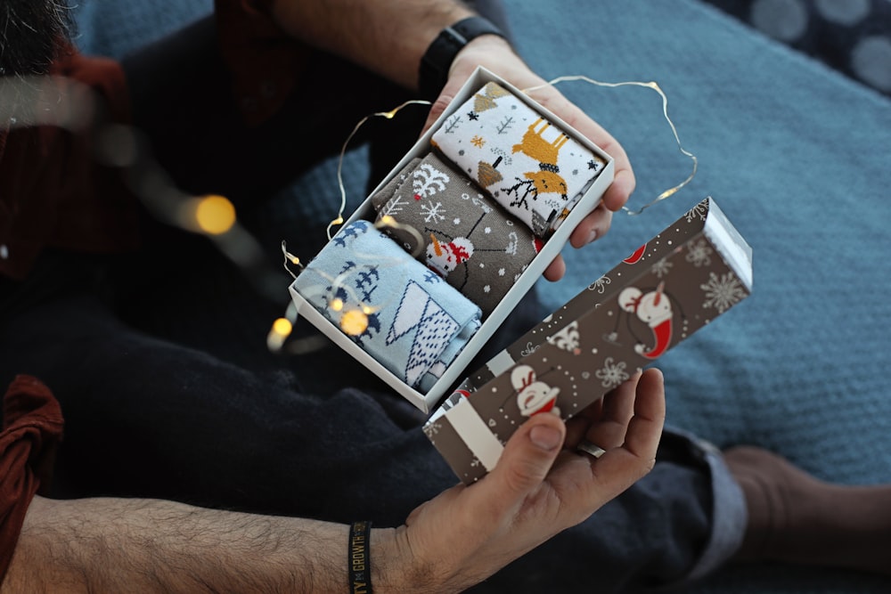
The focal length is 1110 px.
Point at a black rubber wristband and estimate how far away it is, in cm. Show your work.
Pixel: (448, 52)
Opposite edges: (418, 86), (481, 17)
Size in pixels = √((481 − 418)² + (86 − 17)²) = 93 px
Physical size ≈ 7.4 cm
Distance = focal length × physical size ÷ size in pixels = 1110 × 7.4 ÷ 93 = 88.3 cm
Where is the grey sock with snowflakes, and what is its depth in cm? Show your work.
Pixel: (457, 229)
Opposite edges: (395, 177), (516, 280)
Size in pixels = √((516 − 395)² + (280 − 177)²) = 159 px
Physical size ≈ 10.7 cm
Distance = focal length × physical size ÷ size in pixels = 1110 × 10.7 ÷ 159 = 74.7 cm
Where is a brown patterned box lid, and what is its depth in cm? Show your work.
Pixel: (598, 337)
Opposite edges: (440, 451), (739, 235)
Size in pixels = √((739 − 440)² + (451 − 235)²) = 369 px
Physical size ≈ 22.2 cm
Distance = focal length × physical size ÷ size in pixels = 1110 × 22.2 ÷ 369 = 66.8 cm
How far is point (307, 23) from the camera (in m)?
0.926
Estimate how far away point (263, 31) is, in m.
0.942
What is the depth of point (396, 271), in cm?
72.6
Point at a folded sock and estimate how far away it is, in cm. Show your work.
Pixel: (388, 304)
Opposite edges: (319, 252), (456, 355)
Size in pixels = √((456 − 319)² + (355 − 252)²) = 171 px
Physical size ≈ 11.2 cm
Distance = focal length × physical size ÷ size in pixels = 1110 × 11.2 ÷ 171 = 72.7 cm
